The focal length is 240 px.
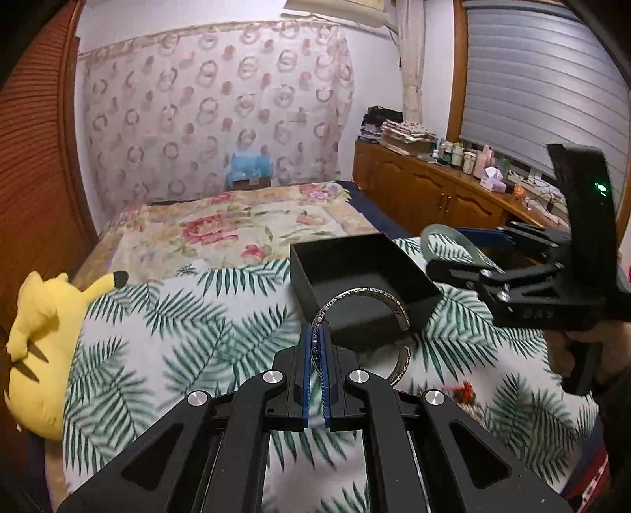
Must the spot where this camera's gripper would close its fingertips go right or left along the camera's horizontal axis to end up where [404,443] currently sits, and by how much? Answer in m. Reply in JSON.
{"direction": "right", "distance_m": 0.022}

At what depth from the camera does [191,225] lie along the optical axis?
1022mm

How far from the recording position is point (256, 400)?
2.46 inches

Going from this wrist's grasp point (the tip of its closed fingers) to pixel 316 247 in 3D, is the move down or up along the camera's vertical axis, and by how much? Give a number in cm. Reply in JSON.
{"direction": "up", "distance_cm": 6.0}

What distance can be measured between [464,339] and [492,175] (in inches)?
50.70

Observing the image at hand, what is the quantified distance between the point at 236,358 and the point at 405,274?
0.693 feet

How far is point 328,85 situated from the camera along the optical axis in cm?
163.2

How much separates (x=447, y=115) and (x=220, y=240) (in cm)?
190.0

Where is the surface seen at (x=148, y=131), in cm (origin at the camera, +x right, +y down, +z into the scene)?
(-129.6, -105.9, 132.8)

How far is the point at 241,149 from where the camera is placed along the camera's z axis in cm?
176.2

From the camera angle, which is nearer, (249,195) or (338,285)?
(338,285)

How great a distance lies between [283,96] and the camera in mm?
1601

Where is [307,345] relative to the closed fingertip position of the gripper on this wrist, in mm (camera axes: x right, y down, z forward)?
(-3, -2, -32)

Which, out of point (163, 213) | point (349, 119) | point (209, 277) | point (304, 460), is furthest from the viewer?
point (349, 119)

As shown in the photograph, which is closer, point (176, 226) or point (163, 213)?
point (176, 226)

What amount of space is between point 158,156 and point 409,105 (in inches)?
83.42

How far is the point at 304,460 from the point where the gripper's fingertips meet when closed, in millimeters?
117

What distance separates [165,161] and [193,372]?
1961 millimetres

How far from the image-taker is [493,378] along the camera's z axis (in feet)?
0.654

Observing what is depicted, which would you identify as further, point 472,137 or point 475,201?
point 472,137

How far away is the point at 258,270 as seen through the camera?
12.91 inches

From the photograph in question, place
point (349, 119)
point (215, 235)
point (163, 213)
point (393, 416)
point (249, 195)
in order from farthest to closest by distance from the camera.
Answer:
point (349, 119) > point (249, 195) > point (163, 213) > point (215, 235) > point (393, 416)

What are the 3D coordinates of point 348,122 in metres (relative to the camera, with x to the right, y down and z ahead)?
(0.305, -1.333, 1.920)

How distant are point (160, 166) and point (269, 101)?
102.1cm

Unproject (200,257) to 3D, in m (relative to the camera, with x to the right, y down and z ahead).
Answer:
(-0.421, -0.039, 0.821)

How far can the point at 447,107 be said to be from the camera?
1420mm

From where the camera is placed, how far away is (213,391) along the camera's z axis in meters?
0.187
